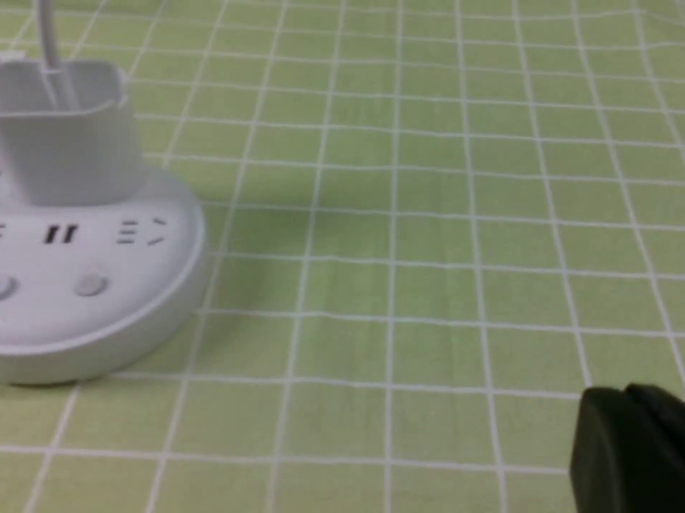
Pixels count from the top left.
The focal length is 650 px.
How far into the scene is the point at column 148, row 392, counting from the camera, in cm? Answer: 30.7 cm
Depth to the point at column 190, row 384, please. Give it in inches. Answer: 12.2 in
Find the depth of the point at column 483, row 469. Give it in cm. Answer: 28.1 cm
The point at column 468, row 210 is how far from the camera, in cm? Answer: 39.3 cm
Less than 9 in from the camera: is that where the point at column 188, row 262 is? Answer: No
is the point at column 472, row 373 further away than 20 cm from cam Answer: Yes
